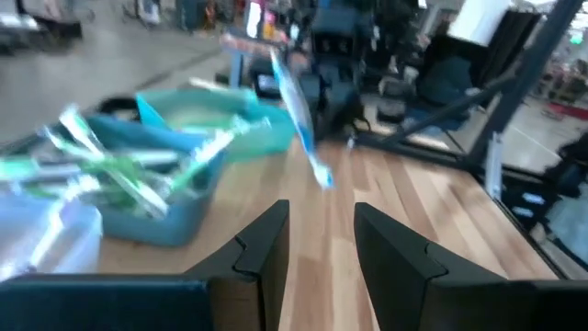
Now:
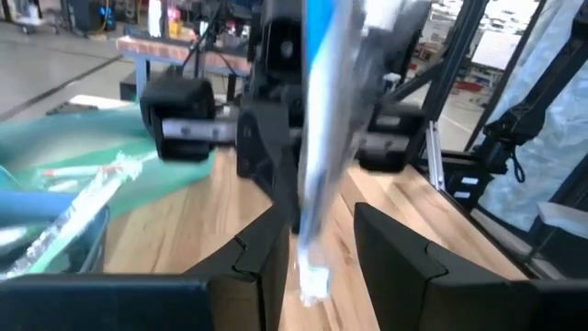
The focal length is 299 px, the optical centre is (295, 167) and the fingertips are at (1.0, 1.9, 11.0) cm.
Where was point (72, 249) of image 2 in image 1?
[198, 177]
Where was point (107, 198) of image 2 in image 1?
[224, 144]
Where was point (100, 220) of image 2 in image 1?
[219, 158]
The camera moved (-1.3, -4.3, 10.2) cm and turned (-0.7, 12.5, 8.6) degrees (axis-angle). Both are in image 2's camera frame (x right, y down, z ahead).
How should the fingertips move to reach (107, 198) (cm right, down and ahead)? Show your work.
In image 1: (224, 144)
Lens distortion: small
With the camera's turn undone = (224, 144) rotated by (0.7, -12.5, -8.6) degrees = (147, 155)
Parallax in y = 155 - 198 = -43 px
Pixels from centre = 155 - 167 = -12 px
Depth = (focal length * move down - pixels from centre * move ahead) / parallax = (299 * (-4.3) - (-12) * 10.2) / (-43) = (-1285.7 - (-122.4)) / (-43) = -1163.3 / (-43) = 27.1 cm
Right of the camera ~ -17.3 cm
Down from the camera ~ 2.8 cm
From the fingertips = (right, down, depth) - fingertips = (-17.3, 2.8, 27.1) - (1.0, 1.9, 11.0) = (-18.3, 0.9, 16.1) cm
Between the fingers? no
